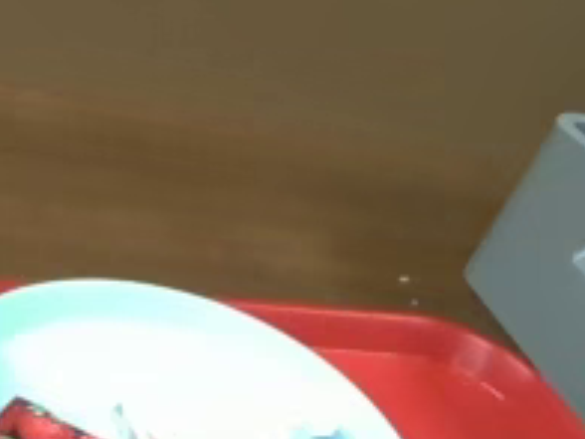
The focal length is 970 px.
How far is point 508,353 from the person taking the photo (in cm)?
47.6

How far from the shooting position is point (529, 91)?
75.2 cm

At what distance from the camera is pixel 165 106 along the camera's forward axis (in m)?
0.637

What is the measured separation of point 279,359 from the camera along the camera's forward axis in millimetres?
404

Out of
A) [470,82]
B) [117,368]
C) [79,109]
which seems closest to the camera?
[117,368]

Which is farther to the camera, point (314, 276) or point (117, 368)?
point (314, 276)

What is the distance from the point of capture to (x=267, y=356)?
40.5 cm

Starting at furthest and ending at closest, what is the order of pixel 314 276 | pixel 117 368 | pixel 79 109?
1. pixel 79 109
2. pixel 314 276
3. pixel 117 368

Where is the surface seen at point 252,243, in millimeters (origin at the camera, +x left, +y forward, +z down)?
(23, 518, 12)

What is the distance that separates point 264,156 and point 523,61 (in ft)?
0.740

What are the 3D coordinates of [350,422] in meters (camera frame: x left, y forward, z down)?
(-0.020, 0.388, 0.078)

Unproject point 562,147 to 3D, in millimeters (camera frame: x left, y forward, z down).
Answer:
(-130, 528, -36)

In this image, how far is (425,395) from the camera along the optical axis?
1.481ft

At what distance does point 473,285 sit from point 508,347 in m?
0.052

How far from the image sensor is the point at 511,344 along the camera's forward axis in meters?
0.522

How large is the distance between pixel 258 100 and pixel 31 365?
35.2 cm

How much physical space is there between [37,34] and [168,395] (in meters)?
0.303

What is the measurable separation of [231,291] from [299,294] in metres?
0.038

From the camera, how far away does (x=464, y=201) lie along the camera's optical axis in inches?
25.86

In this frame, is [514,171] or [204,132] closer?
[204,132]

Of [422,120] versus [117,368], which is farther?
[422,120]

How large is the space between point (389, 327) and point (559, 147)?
136 millimetres

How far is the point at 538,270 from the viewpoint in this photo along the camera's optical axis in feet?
1.721
